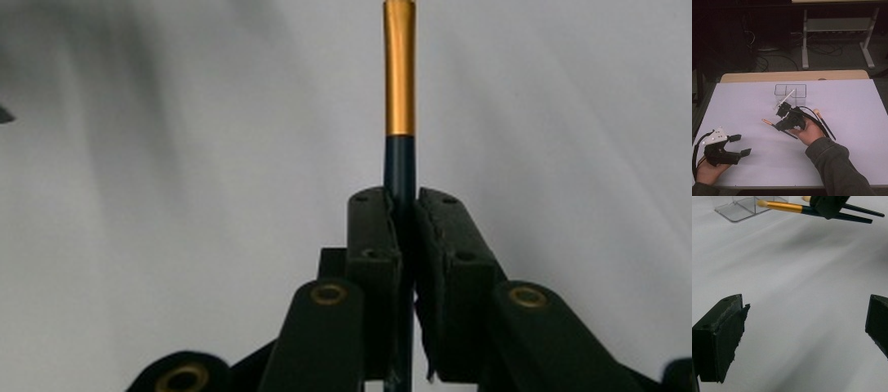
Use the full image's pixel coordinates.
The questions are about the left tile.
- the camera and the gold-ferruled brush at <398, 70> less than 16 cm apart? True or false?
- true
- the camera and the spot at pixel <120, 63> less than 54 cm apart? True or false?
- true
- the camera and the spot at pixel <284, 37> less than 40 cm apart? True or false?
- true
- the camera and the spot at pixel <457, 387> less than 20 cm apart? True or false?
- true
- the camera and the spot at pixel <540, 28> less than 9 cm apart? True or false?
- false
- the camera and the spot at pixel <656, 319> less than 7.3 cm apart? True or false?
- false
